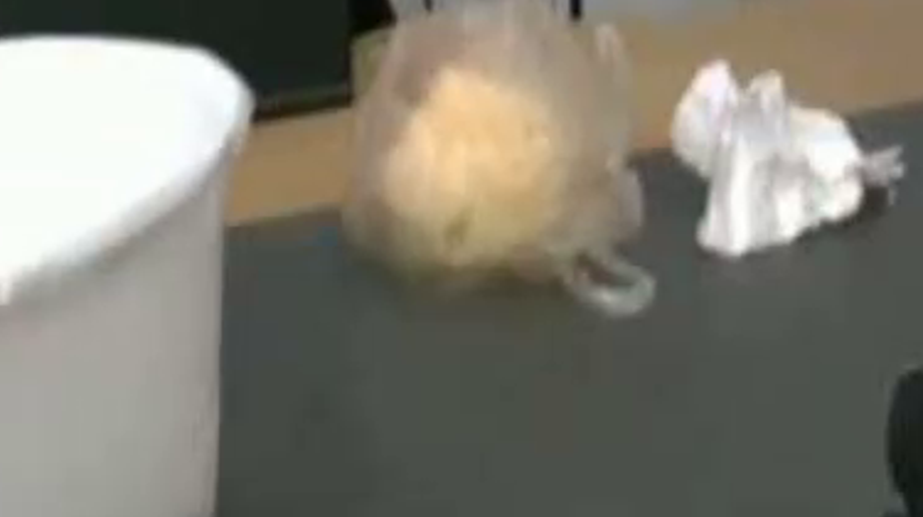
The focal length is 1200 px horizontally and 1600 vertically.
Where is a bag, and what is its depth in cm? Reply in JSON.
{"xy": [498, 116], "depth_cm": 43.5}
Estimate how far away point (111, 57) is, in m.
0.37
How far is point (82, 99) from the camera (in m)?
0.38
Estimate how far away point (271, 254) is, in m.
0.51
